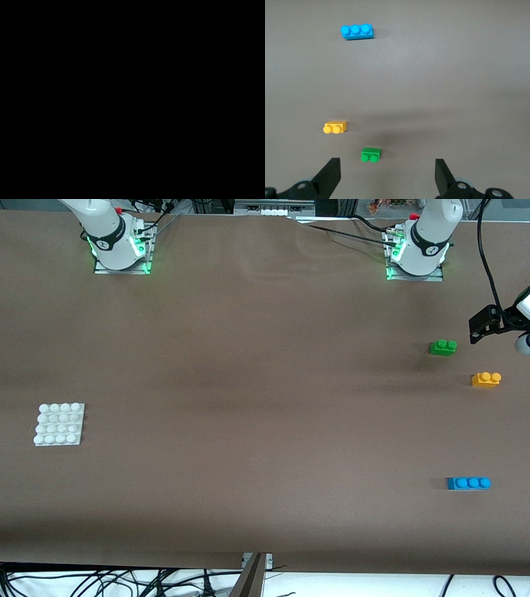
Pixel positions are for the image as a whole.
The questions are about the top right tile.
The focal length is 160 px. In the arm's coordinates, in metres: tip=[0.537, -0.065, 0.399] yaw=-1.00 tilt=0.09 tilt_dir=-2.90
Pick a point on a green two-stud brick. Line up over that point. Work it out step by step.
Green two-stud brick: pixel (371, 155)
Going straight down, the gripper lands at: (399, 98)
Gap right in the picture: about -0.098 m
Gap up in the picture: about -0.188 m
Picture right, in the arm's axes = (cos(yaw), sin(yaw)) = (cos(-1.00), sin(-1.00)) = (0.540, -0.841)
Picture up, in the arm's axes = (-sin(yaw), cos(yaw)) = (0.841, 0.540)
Move = gap right * picture right + gap up * picture up = -0.098 * (0.540, -0.841) + (-0.188) * (0.841, 0.540) = (-0.211, -0.019) m
New position = tip + move = (0.537, -0.065) + (-0.211, -0.019) = (0.326, -0.084) m
Distance to move = sqrt((-0.211)^2 + (-0.019)^2) = 0.212 m
Lined up before the move (within 0.02 m)? 0.212 >= 0.02, so no
